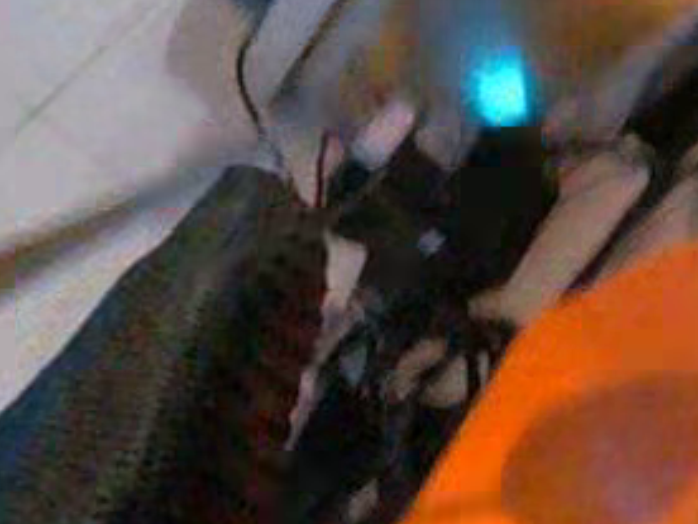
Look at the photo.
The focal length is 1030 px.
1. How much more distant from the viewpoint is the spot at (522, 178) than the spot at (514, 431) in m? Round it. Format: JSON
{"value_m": 0.33}
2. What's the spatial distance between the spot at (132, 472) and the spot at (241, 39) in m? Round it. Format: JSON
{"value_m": 0.83}
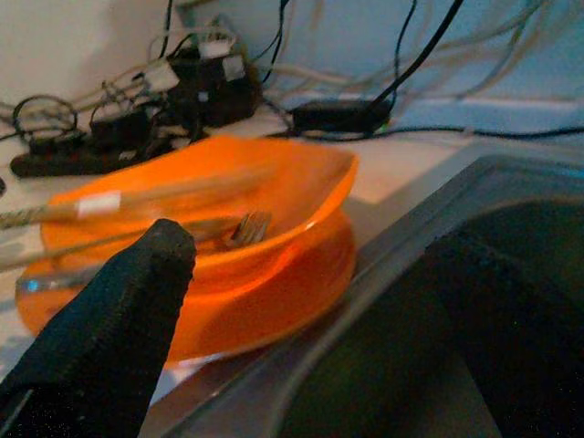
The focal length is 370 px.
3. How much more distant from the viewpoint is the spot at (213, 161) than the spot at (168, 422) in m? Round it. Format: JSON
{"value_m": 0.15}
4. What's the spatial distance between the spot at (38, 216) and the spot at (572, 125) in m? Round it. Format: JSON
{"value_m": 0.44}
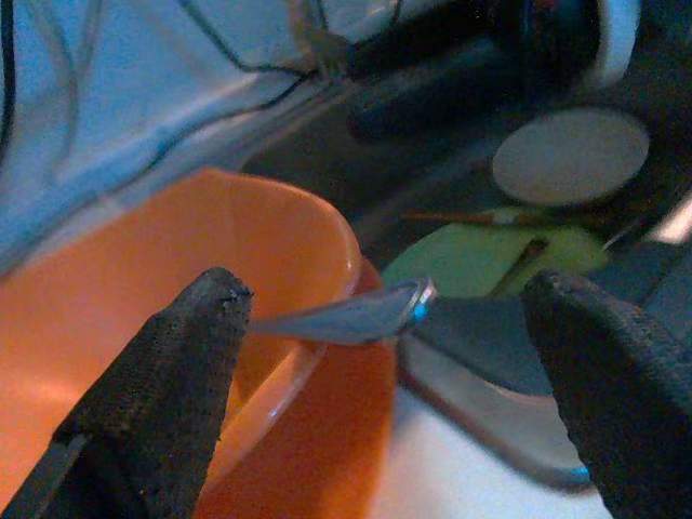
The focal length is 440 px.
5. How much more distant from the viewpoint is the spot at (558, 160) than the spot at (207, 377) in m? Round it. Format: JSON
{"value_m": 0.44}
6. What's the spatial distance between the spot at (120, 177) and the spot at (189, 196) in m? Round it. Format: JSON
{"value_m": 0.25}
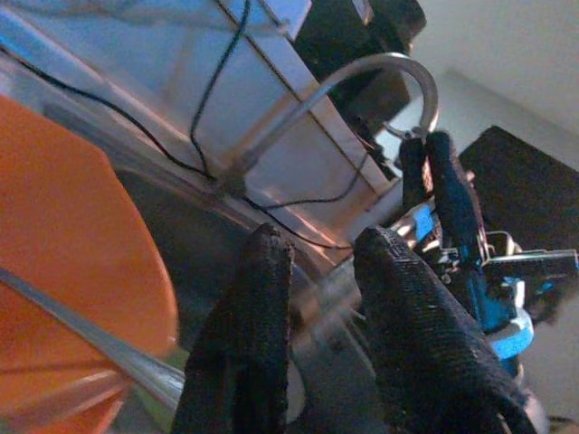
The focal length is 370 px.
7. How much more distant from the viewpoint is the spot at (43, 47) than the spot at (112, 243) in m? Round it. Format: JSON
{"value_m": 0.17}
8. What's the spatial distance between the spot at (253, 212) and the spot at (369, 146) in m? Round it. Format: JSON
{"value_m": 0.26}
